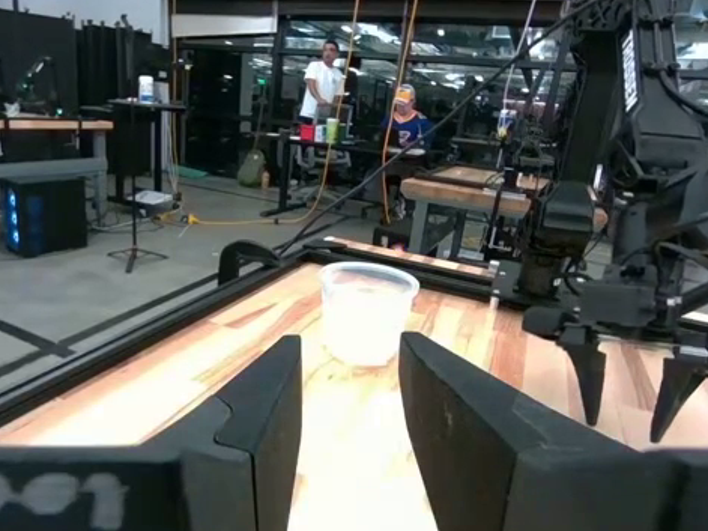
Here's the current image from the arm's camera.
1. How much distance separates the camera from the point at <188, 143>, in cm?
506.1 cm.
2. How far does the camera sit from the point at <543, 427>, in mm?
67 mm.
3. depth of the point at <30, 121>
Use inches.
96.8 in.
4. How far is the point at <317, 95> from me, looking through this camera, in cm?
416.5 cm.
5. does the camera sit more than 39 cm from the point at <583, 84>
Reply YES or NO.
YES.
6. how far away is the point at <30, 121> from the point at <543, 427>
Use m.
3.075 m.
